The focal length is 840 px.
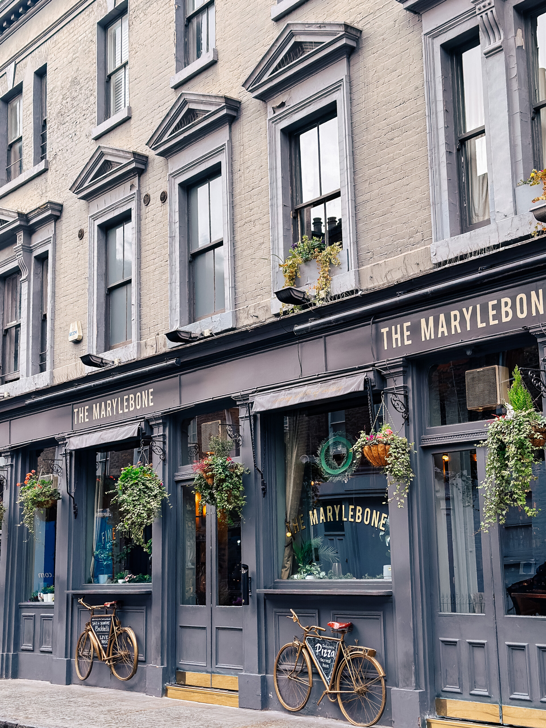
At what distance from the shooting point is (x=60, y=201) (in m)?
16.2

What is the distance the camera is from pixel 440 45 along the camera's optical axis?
32.2 feet

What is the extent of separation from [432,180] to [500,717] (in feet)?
19.1

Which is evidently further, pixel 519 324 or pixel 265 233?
pixel 265 233

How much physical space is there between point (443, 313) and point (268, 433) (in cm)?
337

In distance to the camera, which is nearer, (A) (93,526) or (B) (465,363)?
(B) (465,363)

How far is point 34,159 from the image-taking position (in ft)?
56.3

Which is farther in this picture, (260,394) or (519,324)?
(260,394)

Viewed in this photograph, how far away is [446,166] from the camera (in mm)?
9617

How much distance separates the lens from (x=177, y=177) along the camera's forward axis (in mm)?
13508

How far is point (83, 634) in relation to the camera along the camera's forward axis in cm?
1357

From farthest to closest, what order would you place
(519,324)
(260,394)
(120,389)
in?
(120,389)
(260,394)
(519,324)

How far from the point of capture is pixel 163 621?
40.8 ft

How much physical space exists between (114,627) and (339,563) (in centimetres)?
448

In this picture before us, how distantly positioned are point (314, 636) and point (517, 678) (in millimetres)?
2619

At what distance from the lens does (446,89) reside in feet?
32.2

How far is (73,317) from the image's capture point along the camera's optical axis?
1541 cm

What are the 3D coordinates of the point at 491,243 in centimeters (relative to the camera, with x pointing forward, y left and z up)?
(902, -235, 130)

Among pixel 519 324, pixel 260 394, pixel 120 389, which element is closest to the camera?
pixel 519 324

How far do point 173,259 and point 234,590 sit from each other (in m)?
5.19

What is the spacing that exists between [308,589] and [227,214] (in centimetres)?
553

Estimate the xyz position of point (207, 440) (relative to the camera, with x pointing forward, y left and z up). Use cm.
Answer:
(1253, 98, -114)

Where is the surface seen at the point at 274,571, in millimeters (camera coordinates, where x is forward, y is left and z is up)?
(11266, -17, -2789)
